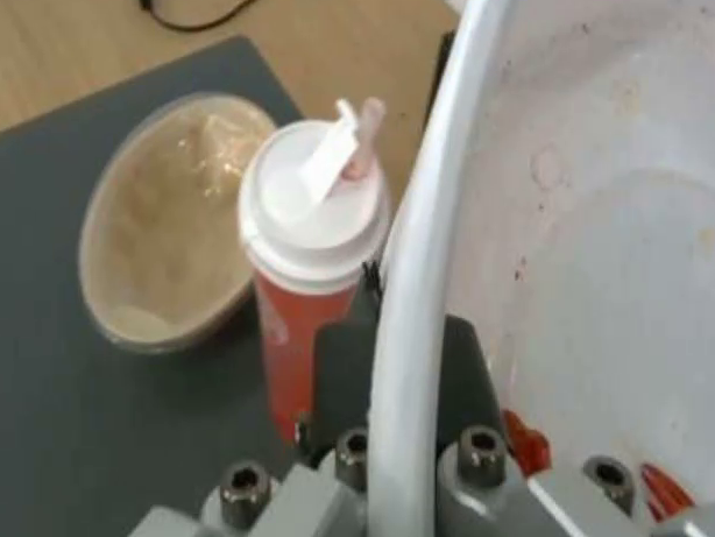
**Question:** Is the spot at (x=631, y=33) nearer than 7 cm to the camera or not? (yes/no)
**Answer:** No.

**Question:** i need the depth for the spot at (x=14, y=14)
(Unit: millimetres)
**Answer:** Approximately 677 mm.

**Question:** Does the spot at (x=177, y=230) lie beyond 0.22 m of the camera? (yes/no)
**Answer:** Yes.

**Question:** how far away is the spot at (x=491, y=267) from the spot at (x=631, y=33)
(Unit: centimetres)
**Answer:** 6.6 cm

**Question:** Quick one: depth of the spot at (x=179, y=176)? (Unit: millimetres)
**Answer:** 527 mm.

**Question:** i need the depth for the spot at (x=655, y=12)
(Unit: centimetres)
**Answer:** 17.3 cm from the camera.

